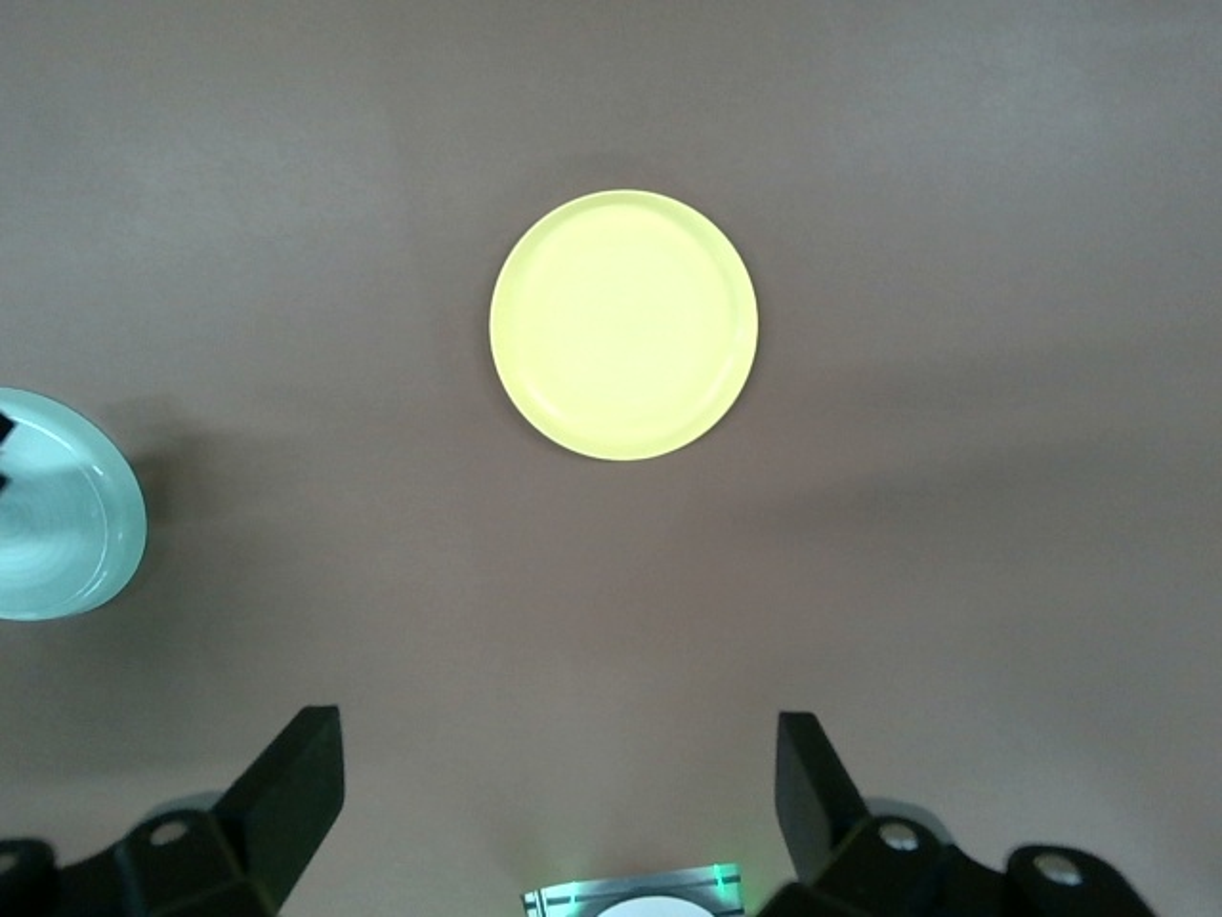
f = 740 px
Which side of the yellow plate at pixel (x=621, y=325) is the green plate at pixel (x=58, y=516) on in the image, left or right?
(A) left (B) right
A
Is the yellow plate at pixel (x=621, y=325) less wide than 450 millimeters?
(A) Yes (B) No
A
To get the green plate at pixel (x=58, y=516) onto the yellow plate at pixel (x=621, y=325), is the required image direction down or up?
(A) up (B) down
A
